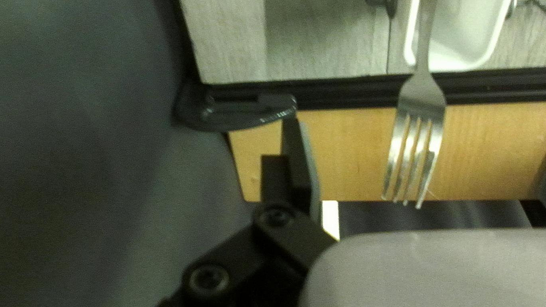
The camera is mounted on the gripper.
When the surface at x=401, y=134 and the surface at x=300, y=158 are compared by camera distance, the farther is the surface at x=401, y=134.
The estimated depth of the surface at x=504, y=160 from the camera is 405 millimetres.
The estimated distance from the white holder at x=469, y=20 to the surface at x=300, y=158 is 151 millimetres.
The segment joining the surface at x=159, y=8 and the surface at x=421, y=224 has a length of 520 millimetres.
